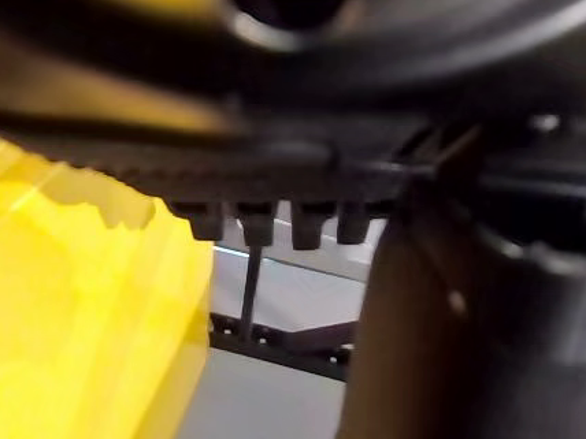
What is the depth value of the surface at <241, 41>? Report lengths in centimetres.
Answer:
4.7 cm
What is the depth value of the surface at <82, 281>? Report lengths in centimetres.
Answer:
16.4 cm
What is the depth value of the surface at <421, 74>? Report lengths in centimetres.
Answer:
4.7 cm
